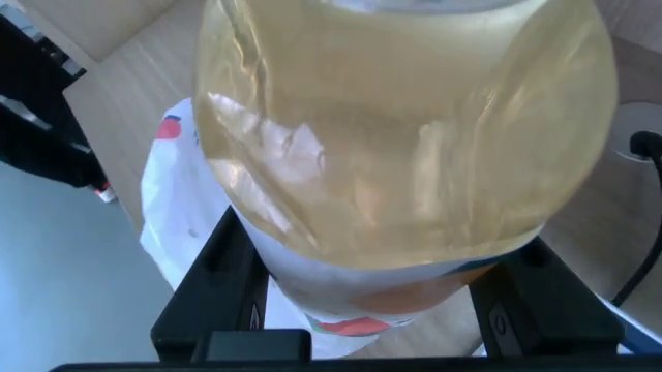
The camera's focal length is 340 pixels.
**Question:** camera to the bag at (182, 223) distance pls
1: 417 mm
2: 731 mm
3: 136 mm
4: 238 mm
**Answer:** 4

**Question:** please estimate depth for the spot at pixel (77, 318)
1: 2500 mm
2: 1170 mm
**Answer:** 2

**Question:** Figure out whether the spot at pixel (100, 32) or the spot at pixel (632, 166) is nearer the camera.
1: the spot at pixel (100, 32)
2: the spot at pixel (632, 166)
**Answer:** 2

**Question:** In terms of distance to the camera, which is greater: the spot at pixel (63, 329) or the spot at pixel (597, 253)?
1: the spot at pixel (63, 329)
2: the spot at pixel (597, 253)
**Answer:** 1

**Question:** What's the camera depth reading for the spot at pixel (65, 299)?
1: 1212 mm
2: 619 mm
3: 161 mm
4: 316 mm
**Answer:** 1

**Question:** What's the as-the-crow-flies distance from the bag at (182, 223) to the spot at pixel (597, 253)?
1: 454 mm
2: 1051 mm
3: 691 mm
4: 298 mm
**Answer:** 4

